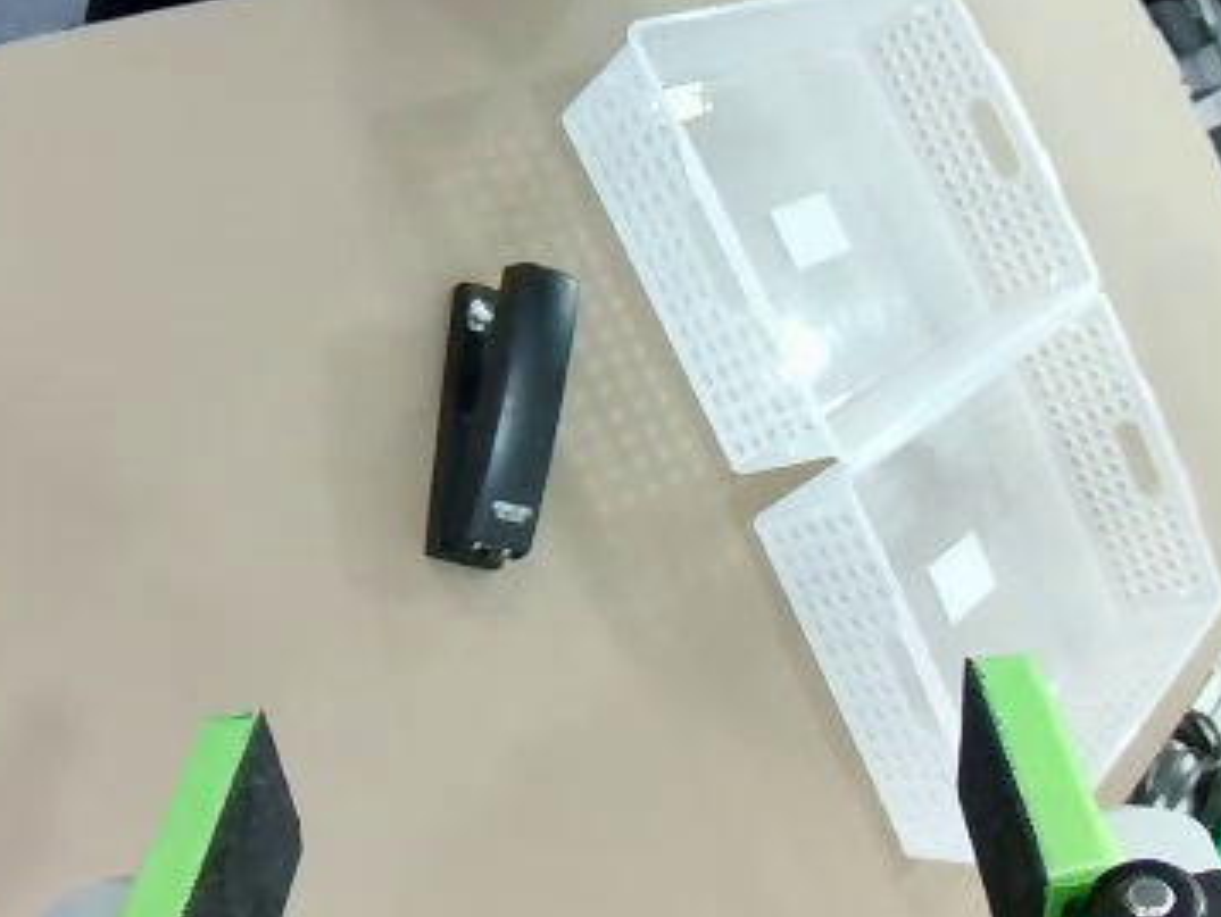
Question: what length is the stapler located at (499, 410)
In metres, please. Format: JSON
Answer: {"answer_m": 0.118}

Question: Camera-to-stapler located at (499, 410) range in metres? Format: JSON
Answer: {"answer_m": 0.462}

